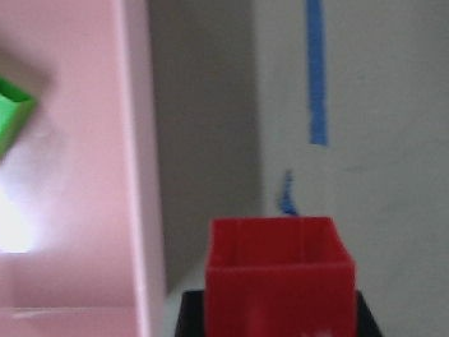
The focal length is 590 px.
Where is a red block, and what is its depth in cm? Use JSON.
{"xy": [279, 287], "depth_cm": 12.2}
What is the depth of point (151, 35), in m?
0.333
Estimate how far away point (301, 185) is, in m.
0.341
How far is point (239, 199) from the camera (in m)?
0.344
